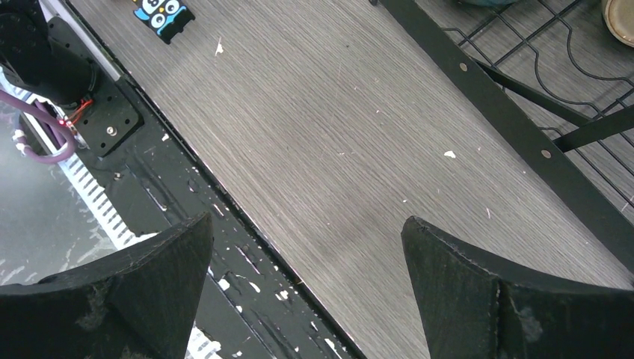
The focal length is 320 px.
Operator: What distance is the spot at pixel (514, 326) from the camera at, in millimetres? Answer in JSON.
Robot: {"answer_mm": 68}
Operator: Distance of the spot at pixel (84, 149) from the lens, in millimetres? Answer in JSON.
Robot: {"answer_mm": 382}
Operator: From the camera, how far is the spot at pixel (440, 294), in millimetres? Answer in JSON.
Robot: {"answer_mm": 107}
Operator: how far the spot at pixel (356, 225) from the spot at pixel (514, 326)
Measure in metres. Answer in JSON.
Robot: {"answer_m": 0.251}
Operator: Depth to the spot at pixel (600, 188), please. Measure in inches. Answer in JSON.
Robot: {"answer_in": 11.2}
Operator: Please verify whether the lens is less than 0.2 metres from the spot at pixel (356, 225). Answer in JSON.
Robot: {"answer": false}
